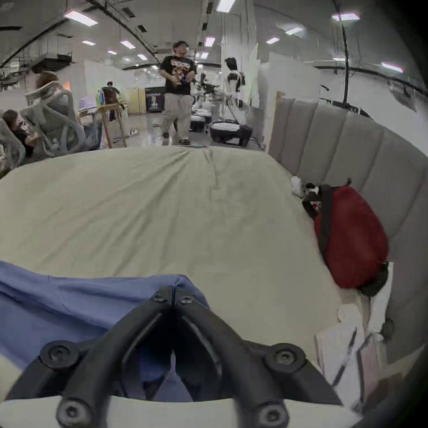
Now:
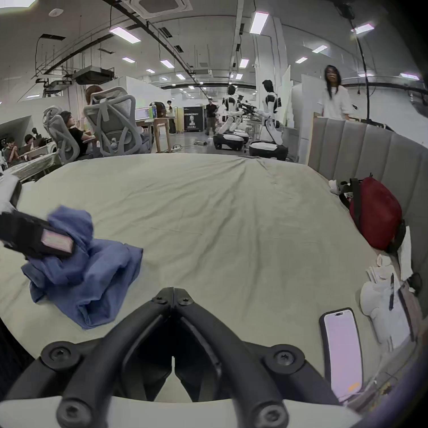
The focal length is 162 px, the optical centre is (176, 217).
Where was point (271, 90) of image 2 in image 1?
[234, 68]
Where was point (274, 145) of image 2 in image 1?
[237, 125]
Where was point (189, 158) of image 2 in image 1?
[124, 155]
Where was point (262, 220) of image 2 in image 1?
[174, 260]
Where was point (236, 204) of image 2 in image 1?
[148, 232]
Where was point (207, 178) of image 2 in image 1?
[129, 189]
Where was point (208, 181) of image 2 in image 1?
[128, 193]
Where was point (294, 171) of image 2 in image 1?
[248, 164]
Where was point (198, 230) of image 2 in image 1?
[91, 281]
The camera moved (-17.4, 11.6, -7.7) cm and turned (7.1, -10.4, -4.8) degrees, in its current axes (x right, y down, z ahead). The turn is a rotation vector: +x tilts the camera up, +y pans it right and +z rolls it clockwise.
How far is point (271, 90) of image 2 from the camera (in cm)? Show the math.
Same point in image 1: (234, 68)
Lens distortion: too large to triangulate
Depth ≈ 188.9 cm
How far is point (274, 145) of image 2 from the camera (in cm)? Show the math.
Same point in image 1: (237, 125)
Lens distortion: too large to triangulate
Depth ≈ 233.8 cm
